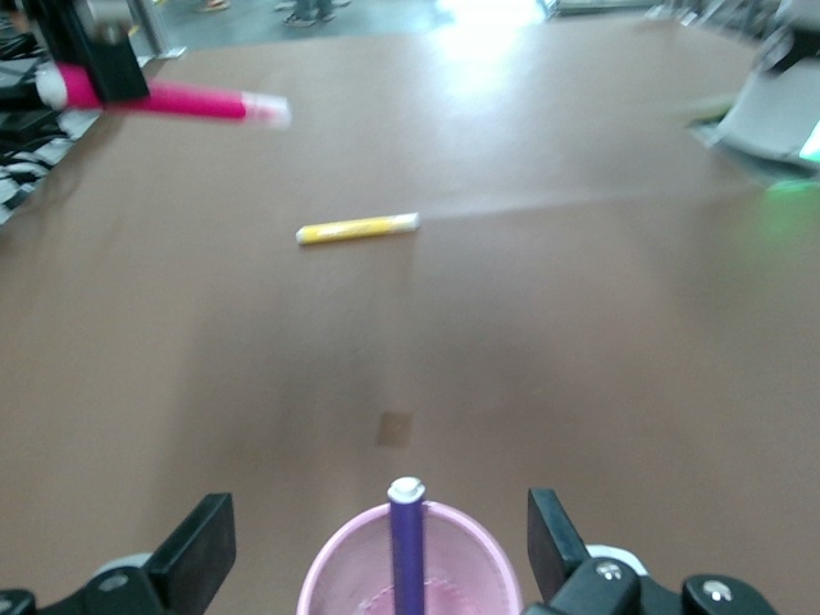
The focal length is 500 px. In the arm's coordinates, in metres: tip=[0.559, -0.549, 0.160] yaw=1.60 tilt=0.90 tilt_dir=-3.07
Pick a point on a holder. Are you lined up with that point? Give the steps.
Holder: at (346, 584)
Going straight down, the gripper lands at: (388, 524)
Gap right in the image ≈ -0.026 m
Gap up in the image ≈ 0.001 m
Image right, in the arm's axes = (cos(yaw), sin(yaw)) = (cos(1.60), sin(1.60)) = (-0.029, 1.000)
Image up, in the arm's axes = (-sin(yaw), cos(yaw)) = (-1.000, -0.029)
Move = gap right × image right + gap up × image up = -0.026 × (-0.029, 1.000) + 0.001 × (-1.000, -0.029) = (0.000, -0.026) m
Goal = tip + move = (0.559, -0.549) + (0.000, -0.026) = (0.559, -0.575) m
Length of the move = √(0.000² + (-0.026)²) = 0.026 m
Lined up (within 0.02 m)? 0.026 ≥ 0.02, so no
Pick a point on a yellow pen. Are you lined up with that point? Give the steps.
Yellow pen: at (359, 229)
Going straight down, the gripper lands at: (388, 524)
Gap right in the image ≈ -0.059 m
Gap up in the image ≈ 0.394 m
Image right, in the arm's axes = (cos(yaw), sin(yaw)) = (cos(1.60), sin(1.60)) = (-0.029, 1.000)
Image up, in the arm's axes = (-sin(yaw), cos(yaw)) = (-1.000, -0.029)
Move = gap right × image right + gap up × image up = -0.059 × (-0.029, 1.000) + 0.394 × (-1.000, -0.029) = (-0.392, -0.070) m
Goal = tip + move = (0.559, -0.549) + (-0.392, -0.070) = (0.167, -0.619) m
Length of the move = √((-0.392)² + (-0.070)²) = 0.398 m
Lined up (within 0.02 m)? 0.398 ≥ 0.02, so no
